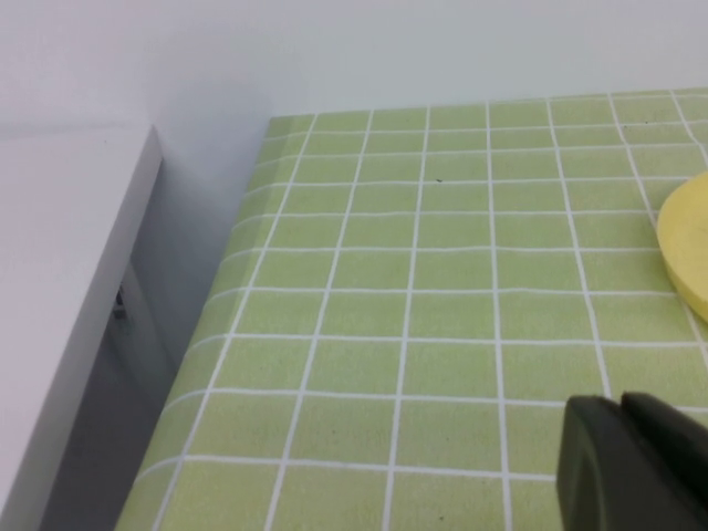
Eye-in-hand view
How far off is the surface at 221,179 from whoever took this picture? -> 25.7 in
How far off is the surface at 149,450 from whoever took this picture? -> 13.6 in
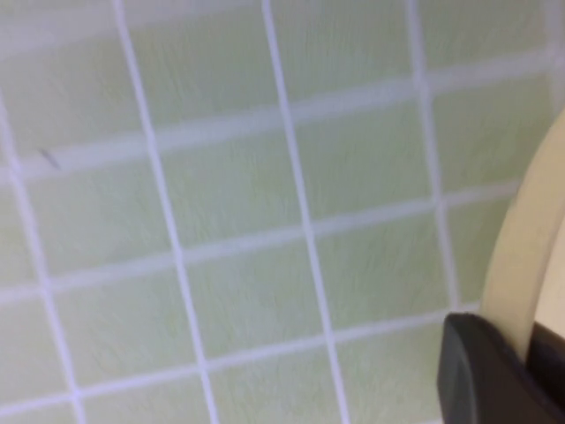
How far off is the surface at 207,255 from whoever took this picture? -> 9.2 in
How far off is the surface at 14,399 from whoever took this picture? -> 9.2 in
